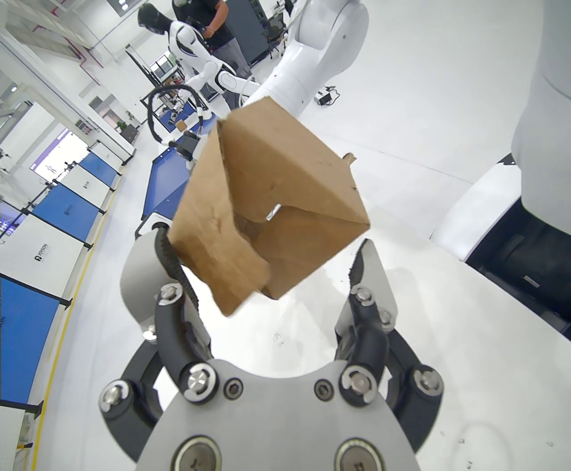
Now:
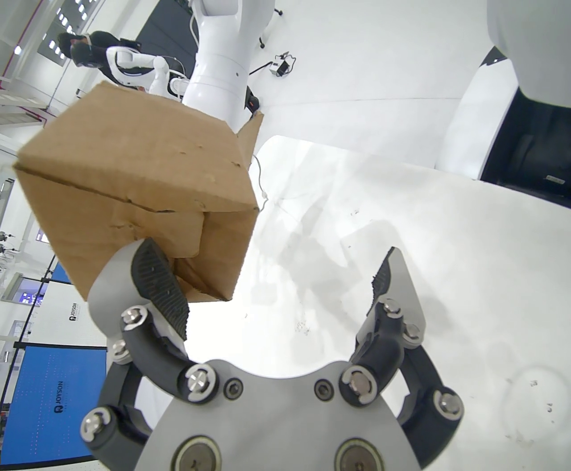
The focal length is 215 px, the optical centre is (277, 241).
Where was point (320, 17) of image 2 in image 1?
[373, 67]
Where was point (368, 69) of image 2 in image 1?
[400, 129]
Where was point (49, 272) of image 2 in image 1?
[31, 205]
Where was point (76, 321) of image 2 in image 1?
[40, 262]
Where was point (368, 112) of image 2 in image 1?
[388, 166]
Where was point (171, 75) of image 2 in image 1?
[223, 67]
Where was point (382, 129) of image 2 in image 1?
[395, 185]
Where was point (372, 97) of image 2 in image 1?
[395, 155]
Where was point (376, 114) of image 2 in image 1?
[394, 170]
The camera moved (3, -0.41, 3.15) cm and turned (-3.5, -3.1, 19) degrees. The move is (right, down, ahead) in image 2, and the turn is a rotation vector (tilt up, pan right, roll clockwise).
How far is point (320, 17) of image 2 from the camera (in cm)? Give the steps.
In image 1: (373, 67)
Lens distortion: too large to triangulate
Estimated depth ≈ 205.4 cm
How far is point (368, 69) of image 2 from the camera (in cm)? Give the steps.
In image 1: (400, 129)
Lens distortion: too large to triangulate
Estimated depth ≈ 137.8 cm
